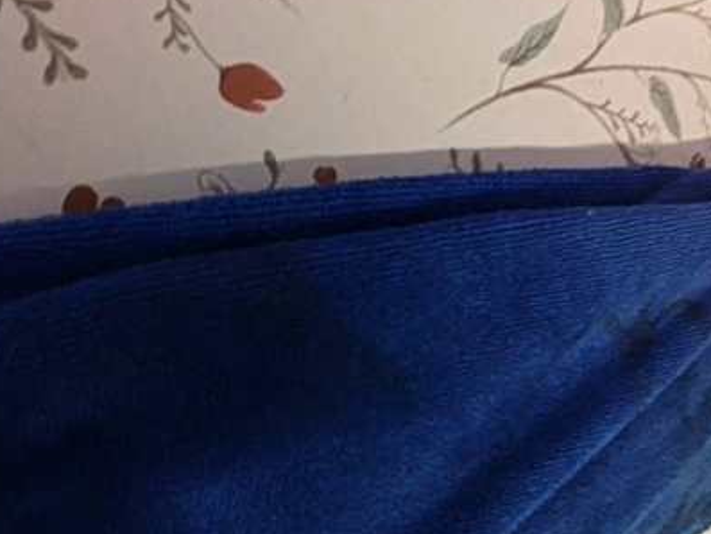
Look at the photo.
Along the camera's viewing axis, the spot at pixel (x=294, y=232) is 106 mm out.
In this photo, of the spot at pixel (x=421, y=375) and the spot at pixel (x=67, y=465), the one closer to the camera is the spot at pixel (x=67, y=465).
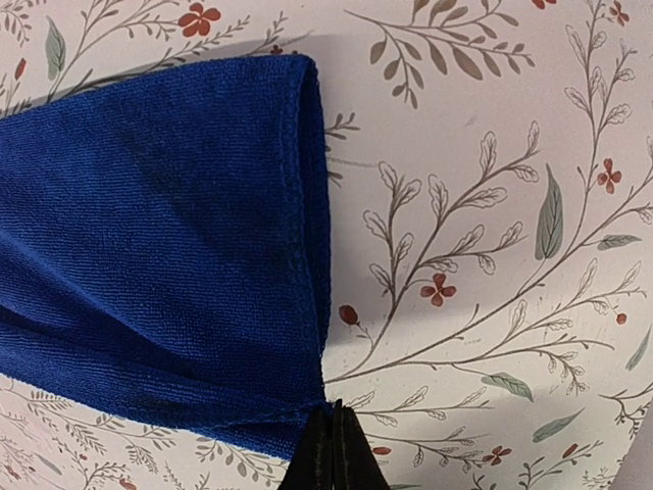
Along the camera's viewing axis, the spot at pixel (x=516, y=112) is 104 mm out.
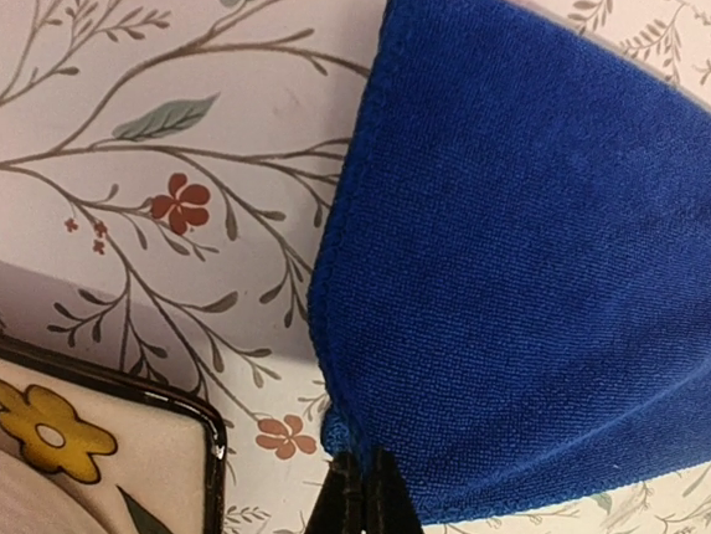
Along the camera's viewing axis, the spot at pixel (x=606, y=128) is 101 mm out.
